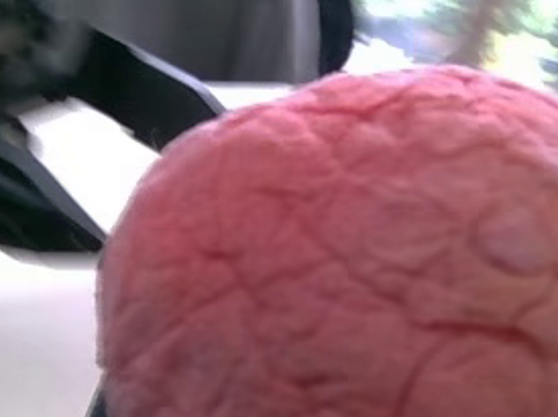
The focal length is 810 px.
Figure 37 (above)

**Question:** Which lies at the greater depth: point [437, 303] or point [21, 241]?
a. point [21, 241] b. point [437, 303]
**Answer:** a

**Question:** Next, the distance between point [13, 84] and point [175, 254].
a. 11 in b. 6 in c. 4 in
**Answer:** b

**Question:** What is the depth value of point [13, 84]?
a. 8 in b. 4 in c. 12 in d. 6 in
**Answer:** a

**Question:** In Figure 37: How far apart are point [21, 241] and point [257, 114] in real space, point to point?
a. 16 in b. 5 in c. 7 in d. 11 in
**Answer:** b

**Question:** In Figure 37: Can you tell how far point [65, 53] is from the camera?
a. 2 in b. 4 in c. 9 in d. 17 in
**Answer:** c

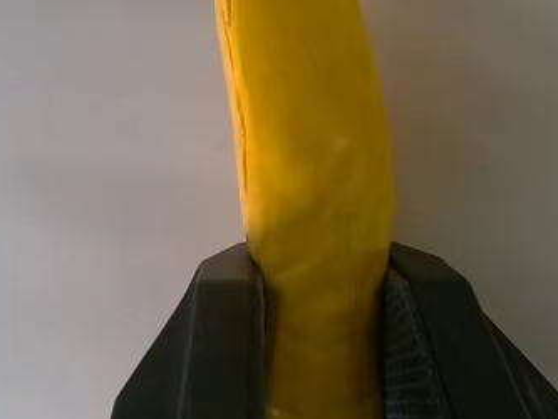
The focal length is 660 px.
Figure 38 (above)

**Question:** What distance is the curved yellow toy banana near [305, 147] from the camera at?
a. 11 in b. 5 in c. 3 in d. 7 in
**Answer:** c

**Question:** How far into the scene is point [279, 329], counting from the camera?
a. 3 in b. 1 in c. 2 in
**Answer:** a

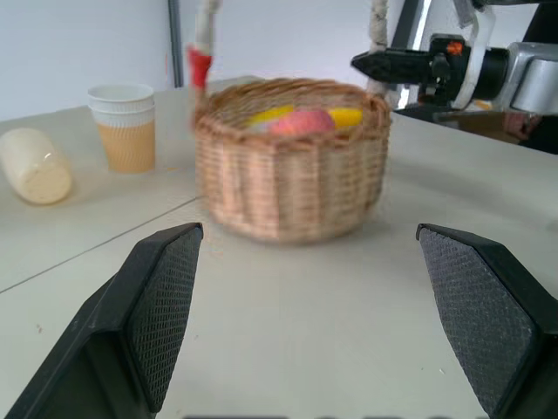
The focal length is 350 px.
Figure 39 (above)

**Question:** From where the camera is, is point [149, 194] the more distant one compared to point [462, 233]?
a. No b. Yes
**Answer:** b

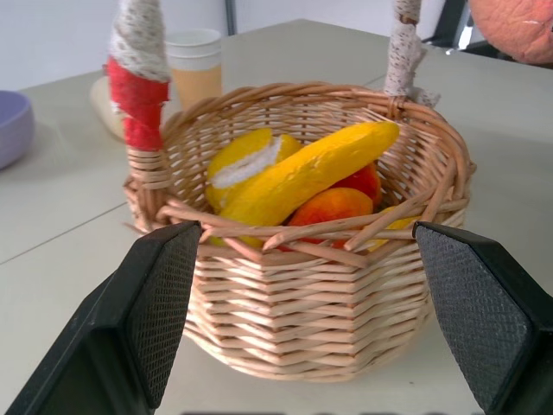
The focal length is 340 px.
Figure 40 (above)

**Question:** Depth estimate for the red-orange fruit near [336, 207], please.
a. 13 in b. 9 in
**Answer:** b

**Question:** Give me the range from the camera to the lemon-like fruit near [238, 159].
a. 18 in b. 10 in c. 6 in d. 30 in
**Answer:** b

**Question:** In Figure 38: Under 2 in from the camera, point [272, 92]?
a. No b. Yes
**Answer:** a

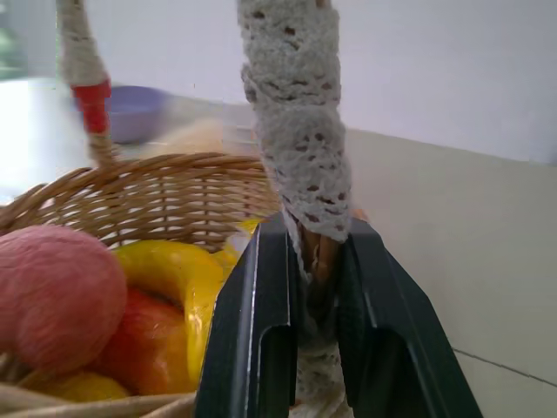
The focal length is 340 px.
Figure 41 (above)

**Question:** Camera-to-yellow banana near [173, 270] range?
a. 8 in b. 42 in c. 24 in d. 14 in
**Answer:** a

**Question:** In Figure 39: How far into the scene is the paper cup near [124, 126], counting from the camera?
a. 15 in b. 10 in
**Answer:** a

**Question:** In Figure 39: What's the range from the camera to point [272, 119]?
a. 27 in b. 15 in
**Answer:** b

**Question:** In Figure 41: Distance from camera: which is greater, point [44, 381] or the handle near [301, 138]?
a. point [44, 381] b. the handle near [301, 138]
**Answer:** a

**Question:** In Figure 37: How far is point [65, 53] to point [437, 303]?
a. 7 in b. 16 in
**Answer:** a

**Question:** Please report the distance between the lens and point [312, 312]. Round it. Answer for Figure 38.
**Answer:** 3 in

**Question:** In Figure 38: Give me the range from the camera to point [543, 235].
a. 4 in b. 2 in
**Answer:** a

